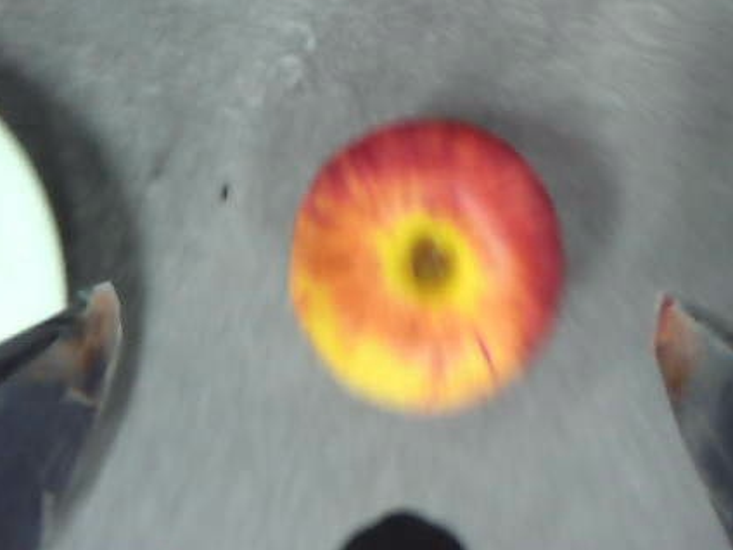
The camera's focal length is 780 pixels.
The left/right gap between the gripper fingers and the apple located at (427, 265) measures nine millimetres right.
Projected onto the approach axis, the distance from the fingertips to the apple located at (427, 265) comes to forty-four millimetres.
